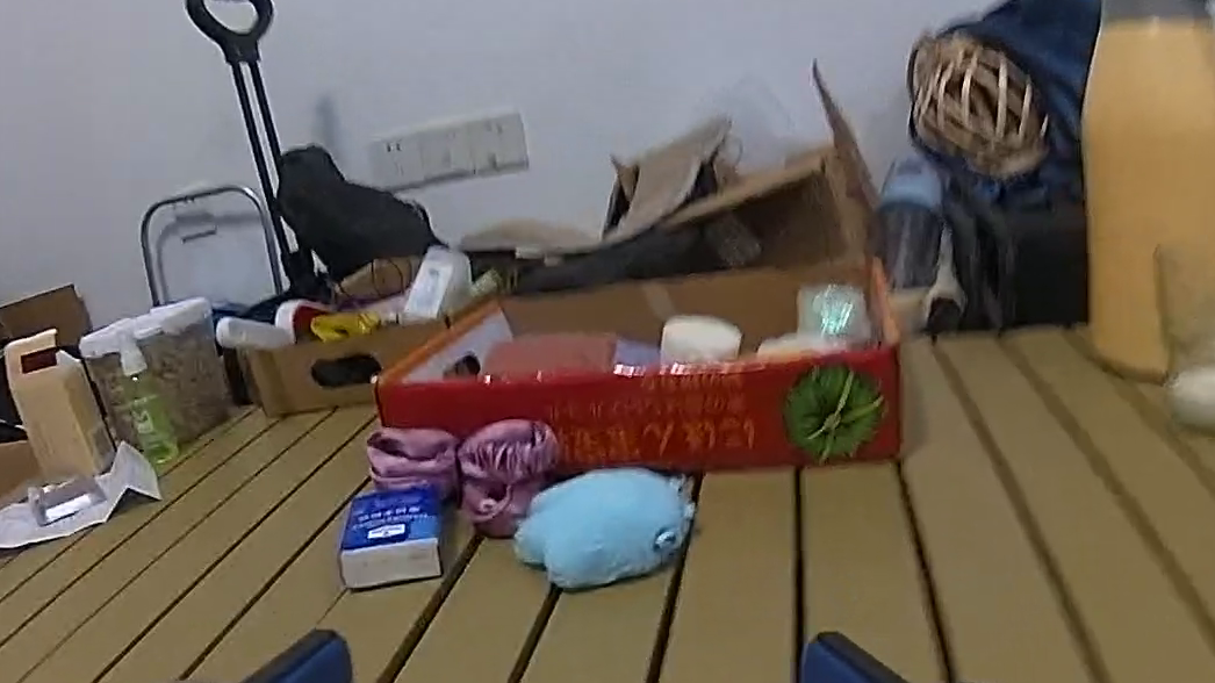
<question>In the real world, how wide is the light blue plush toy at (598, 527)? Tell me briefly.</question>
<answer>Something like 5.8cm.</answer>
<question>Need the light blue plush toy at (598, 527)'s length. Answer in a sentence.</question>
<answer>It comes to about 9.1cm.</answer>
<question>is the pink satin scrunchie at (508, 460) thinner than 2.7cm across
(yes/no)</question>
<answer>no</answer>
<question>How do the wicker ball at (979, 108) and the pink satin scrunchie at (508, 460) compare, which is closer to the camera? Answer in a sentence.</question>
<answer>The pink satin scrunchie is the nearer one.</answer>
